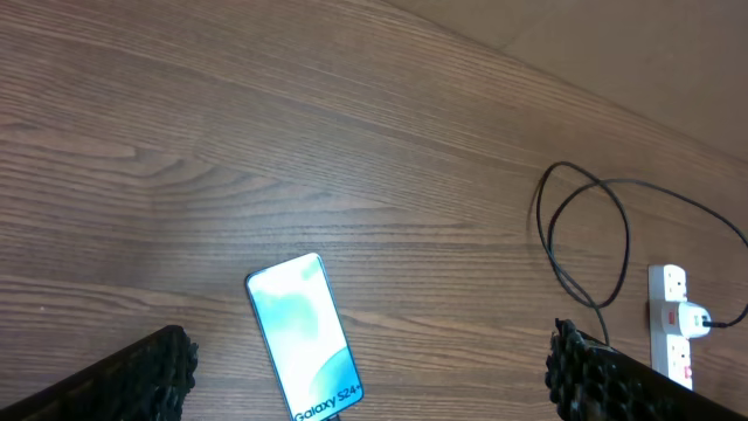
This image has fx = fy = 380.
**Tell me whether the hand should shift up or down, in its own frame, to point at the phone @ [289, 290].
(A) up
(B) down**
(B)

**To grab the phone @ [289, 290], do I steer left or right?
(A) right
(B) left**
(B)

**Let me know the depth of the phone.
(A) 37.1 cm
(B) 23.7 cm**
(A)

